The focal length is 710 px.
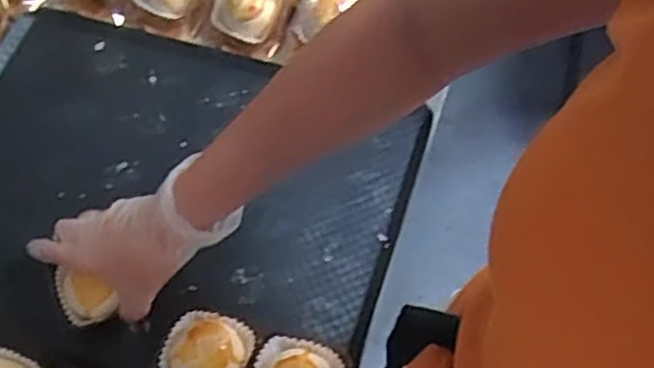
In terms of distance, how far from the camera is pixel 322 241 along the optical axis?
0.637m

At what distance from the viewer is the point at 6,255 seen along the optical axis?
0.604 meters

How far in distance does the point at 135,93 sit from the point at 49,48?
0.122 m

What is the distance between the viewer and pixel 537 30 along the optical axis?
0.366 m

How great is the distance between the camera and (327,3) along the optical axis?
720 mm

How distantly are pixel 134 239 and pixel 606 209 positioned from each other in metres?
0.341

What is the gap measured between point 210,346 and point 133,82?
0.315 metres

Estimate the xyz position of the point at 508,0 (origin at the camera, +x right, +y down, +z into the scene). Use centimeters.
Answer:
(8.9, -9.0, 37.3)

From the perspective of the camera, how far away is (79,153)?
0.679 meters

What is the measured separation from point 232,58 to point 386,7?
342mm

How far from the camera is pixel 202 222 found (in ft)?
1.591

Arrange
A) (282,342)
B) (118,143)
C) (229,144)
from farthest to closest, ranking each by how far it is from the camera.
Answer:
(118,143) > (282,342) > (229,144)

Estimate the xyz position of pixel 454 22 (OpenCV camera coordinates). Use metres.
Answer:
(0.066, -0.085, 0.396)

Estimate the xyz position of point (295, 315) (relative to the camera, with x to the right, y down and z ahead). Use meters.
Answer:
(-0.028, 0.112, 0.597)

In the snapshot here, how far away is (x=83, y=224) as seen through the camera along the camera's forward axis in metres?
0.542

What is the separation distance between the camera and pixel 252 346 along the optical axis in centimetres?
55.3

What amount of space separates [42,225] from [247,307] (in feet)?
0.675

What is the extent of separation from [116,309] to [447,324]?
276 millimetres

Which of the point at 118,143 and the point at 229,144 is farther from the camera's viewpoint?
the point at 118,143

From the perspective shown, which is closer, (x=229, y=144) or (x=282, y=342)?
(x=229, y=144)

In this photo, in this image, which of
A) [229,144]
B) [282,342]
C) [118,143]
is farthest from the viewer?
[118,143]

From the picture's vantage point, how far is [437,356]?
0.419 m
